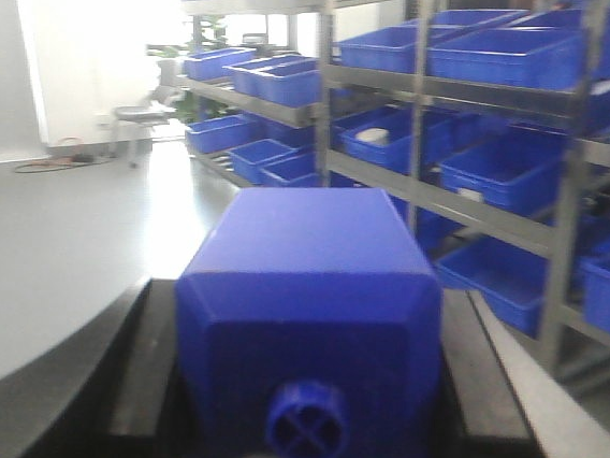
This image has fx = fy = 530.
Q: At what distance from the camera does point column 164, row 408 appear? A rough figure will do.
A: 0.08 metres
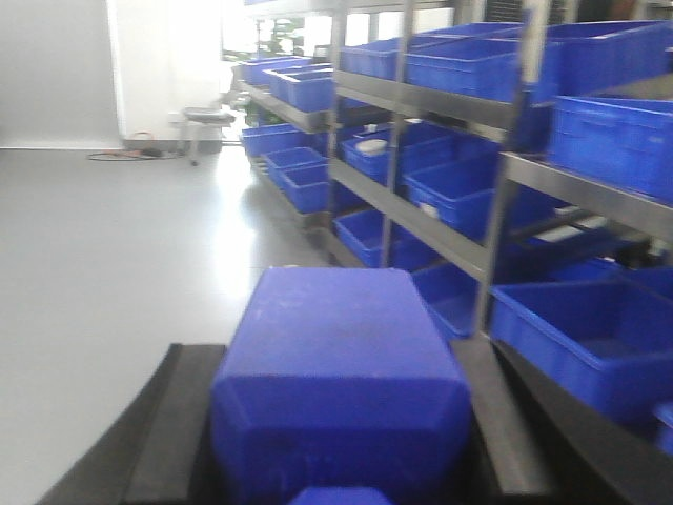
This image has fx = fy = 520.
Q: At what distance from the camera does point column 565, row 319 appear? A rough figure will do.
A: 1.28 metres
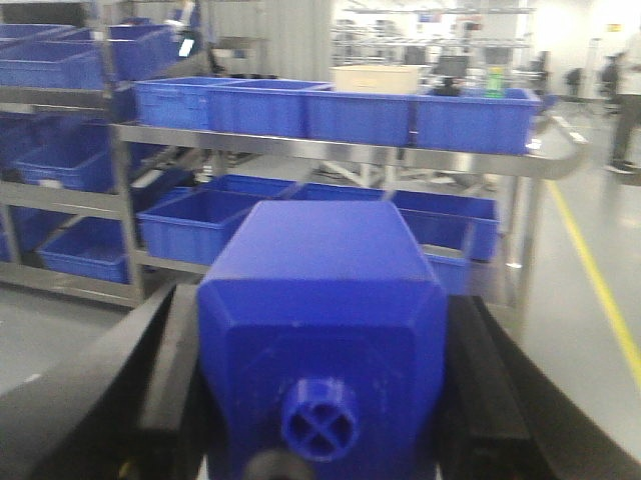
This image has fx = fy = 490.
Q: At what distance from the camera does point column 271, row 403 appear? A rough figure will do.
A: 0.08 metres
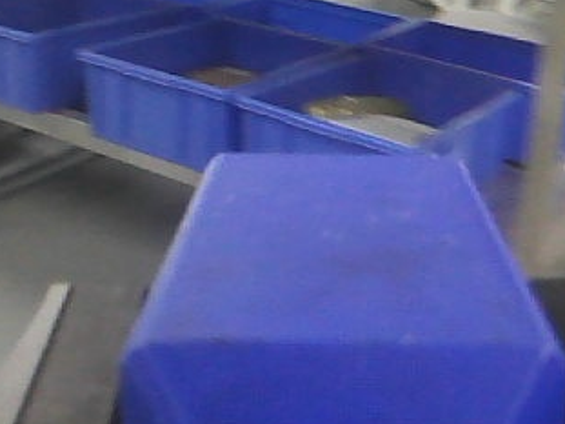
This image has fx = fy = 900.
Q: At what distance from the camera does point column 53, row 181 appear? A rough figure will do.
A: 2.57 metres
